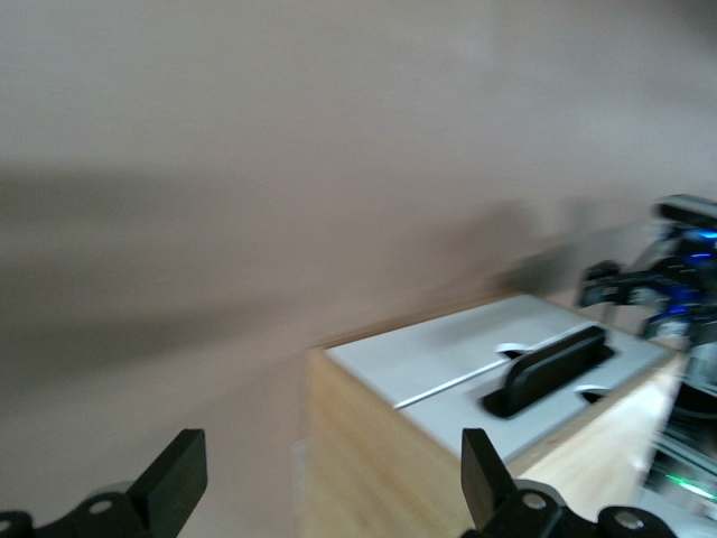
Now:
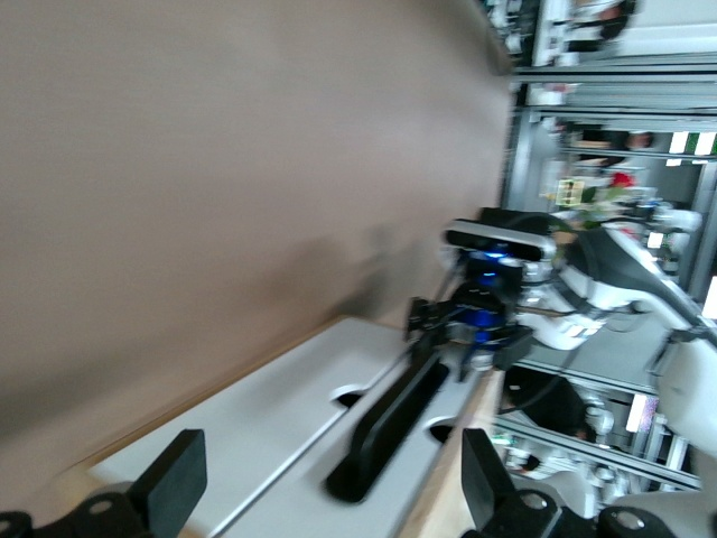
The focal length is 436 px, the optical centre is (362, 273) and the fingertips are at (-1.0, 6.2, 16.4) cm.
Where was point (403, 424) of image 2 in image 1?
[556, 379]
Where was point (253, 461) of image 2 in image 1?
[429, 374]
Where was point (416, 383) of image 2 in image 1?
[575, 349]
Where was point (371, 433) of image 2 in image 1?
[523, 373]
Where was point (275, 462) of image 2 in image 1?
[445, 378]
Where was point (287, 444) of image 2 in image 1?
[456, 370]
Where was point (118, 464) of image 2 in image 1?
[341, 352]
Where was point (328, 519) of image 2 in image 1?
[480, 422]
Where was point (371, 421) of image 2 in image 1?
[525, 365]
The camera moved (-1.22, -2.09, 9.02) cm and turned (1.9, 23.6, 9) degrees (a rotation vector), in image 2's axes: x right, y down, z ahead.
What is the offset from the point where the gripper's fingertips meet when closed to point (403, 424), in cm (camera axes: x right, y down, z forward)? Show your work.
Match in image 1: (556, 379)
Lens distortion: small
Corrected for the turn = (556, 379) rotated by (-1.9, -23.6, -9) degrees = (380, 368)
Shift in y = 368 - 424 = -56 px
Pixels from centre = 368 - 273 = 95 px
Depth = (focal length * move down - pixels from centre * move ahead) / shift = (436 * (-2.09) - 95 * 9.02) / (-56) = (-911.24 - 856.9) / (-56) = -1768.14 / (-56) = 31.6 cm
Right of the camera = (x - centre x) * depth / focal length = (403 - 362) * 31.6 / 436 = 3.0 cm
Down from the camera = (y - centre y) * depth / focal length = (424 - 273) * 31.6 / 436 = 10.9 cm
From the fingertips = (right, down, depth) - fingertips = (3.0, 10.9, 31.6) - (-1.0, 6.2, 16.4) = (4.0, 4.7, 15.2) cm
Between the fingers? no
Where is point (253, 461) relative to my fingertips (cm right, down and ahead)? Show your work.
Match in image 1: (429, 374)
Lens distortion: small
Corrected for the turn = (429, 374) rotated by (-1.9, -23.6, -9) degrees = (264, 394)
Shift in y = 394 - 461 = -67 px
Pixels from centre = 394 - 273 = 121 px
Depth = (focal length * move down - pixels from centre * move ahead) / shift = (436 * (-2.09) - 121 * 9.02) / (-67) = (-911.24 - 1091.42) / (-67) = -2002.66 / (-67) = 29.9 cm
Right of the camera = (x - centre x) * depth / focal length = (253 - 362) * 29.9 / 436 = -7.5 cm
Down from the camera = (y - centre y) * depth / focal length = (461 - 273) * 29.9 / 436 = 12.9 cm
From the fingertips = (right, down, depth) - fingertips = (-7.5, 12.9, 29.9) - (-1.0, 6.2, 16.4) = (-6.5, 6.7, 13.5) cm
Between the fingers? no
